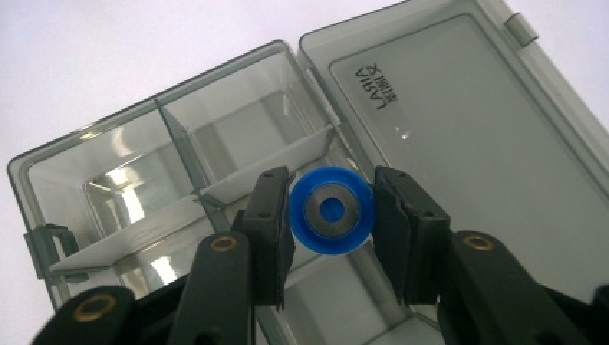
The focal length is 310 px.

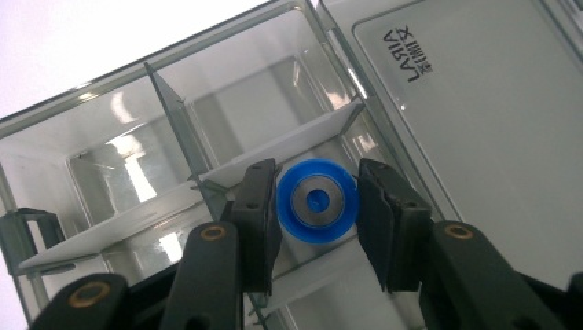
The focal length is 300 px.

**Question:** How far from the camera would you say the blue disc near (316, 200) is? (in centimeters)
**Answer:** 9.1 centimetres.

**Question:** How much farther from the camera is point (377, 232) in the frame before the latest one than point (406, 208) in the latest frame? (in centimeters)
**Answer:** 2.3 centimetres.

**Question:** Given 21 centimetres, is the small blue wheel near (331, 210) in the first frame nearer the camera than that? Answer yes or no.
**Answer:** Yes.

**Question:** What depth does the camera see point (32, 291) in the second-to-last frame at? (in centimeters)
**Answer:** 15.6 centimetres.

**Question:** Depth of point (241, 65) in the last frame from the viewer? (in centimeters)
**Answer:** 13.8 centimetres.

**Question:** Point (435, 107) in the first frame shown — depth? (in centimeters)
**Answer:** 17.6 centimetres.

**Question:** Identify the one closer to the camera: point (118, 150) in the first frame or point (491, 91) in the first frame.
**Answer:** Point (118, 150) in the first frame.

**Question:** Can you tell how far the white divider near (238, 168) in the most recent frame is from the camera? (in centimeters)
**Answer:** 9.9 centimetres.

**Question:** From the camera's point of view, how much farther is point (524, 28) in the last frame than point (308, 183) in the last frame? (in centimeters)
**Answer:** 6.0 centimetres.

